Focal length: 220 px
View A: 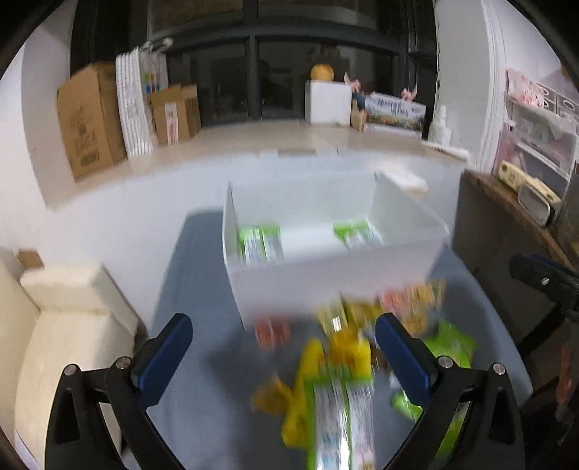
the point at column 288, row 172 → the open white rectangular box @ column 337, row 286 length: 0.325 m.
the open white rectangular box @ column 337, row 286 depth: 0.253 m.
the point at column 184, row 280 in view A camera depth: 0.343 m.
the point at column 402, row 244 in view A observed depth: 0.230 m.
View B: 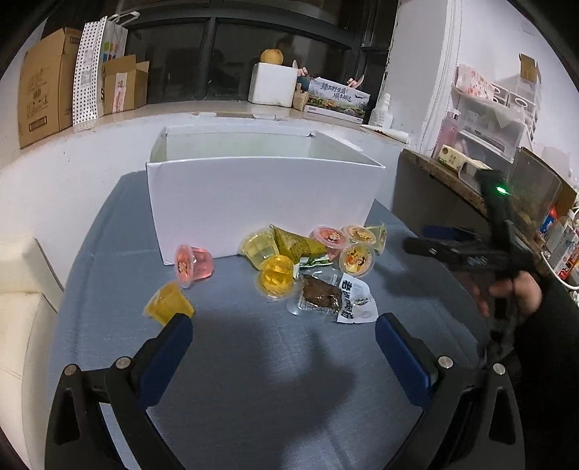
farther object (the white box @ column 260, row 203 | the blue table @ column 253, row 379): The white box.
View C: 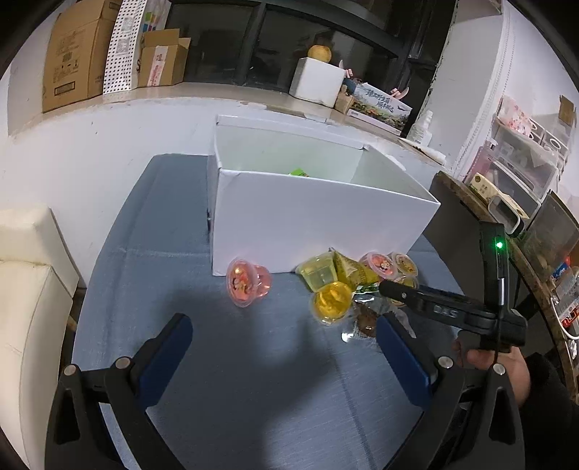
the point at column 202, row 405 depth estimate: 0.132 m.
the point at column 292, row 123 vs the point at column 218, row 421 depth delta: 0.301 m.
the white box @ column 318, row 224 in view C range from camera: 0.208 m.
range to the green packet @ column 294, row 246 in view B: 0.240 m.
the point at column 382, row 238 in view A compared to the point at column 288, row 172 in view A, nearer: The point at column 382, row 238 in view A.
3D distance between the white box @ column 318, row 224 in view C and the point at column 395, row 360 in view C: 0.147 m.
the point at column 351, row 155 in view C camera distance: 0.386 m.
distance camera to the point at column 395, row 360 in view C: 0.082 m.
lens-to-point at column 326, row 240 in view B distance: 0.266 m.
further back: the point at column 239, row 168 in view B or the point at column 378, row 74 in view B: The point at column 378, row 74 in view B.
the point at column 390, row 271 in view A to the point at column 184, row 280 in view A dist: 0.315 m.
